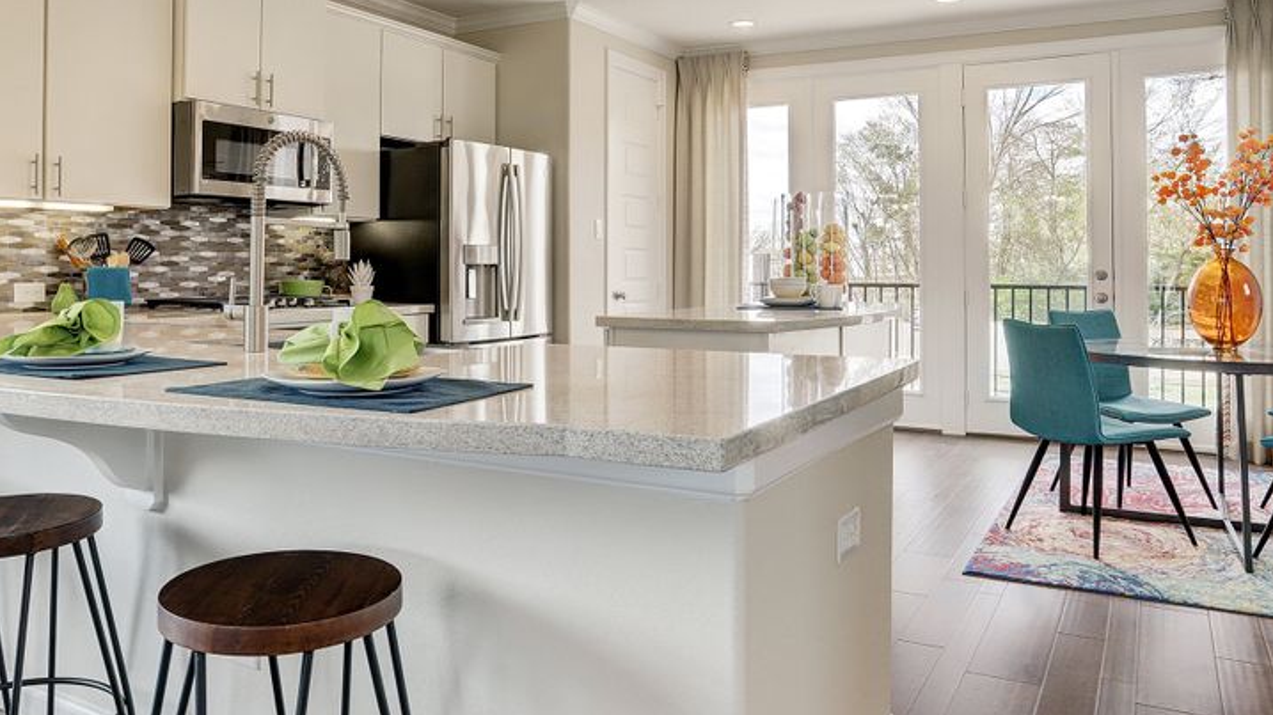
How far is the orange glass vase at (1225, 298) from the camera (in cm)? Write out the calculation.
Edge pixels: (1228, 259), (1228, 352)
Physical size ≈ 33.8 cm
Apparent size = 352 - 259 = 93 px
Focal length ≈ 1000 px
Depth = focal length · physical size / apparent size = 1000 · 33.8 / 93 = 363.4 cm
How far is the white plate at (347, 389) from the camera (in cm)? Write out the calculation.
Edge pixels: (264, 379), (439, 375)
Physical size ≈ 26.9 cm
Apparent size = √((439 - 264)² + (379 - 375)²) = 175 px
Depth = focal length · physical size / apparent size = 1000 · 26.9 / 175 = 153.7 cm
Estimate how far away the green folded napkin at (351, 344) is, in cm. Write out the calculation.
Edge pixels: (284, 367), (397, 312)
Physical size ≈ 18.7 cm
Apparent size = √((397 - 284)² + (367 - 312)²) = 126 px
Depth = focal length · physical size / apparent size = 1000 · 18.7 / 126 = 148.4 cm
